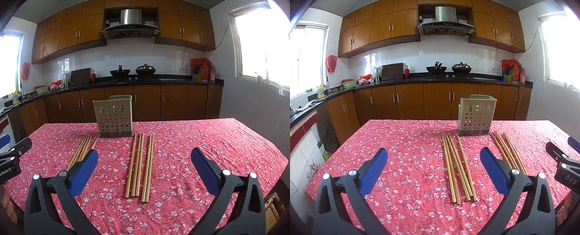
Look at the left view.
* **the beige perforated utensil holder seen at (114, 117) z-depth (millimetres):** 381
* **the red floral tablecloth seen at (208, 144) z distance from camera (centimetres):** 35
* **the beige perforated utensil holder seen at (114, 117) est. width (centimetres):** 13
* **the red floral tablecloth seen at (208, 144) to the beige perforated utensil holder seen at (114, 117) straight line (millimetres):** 347
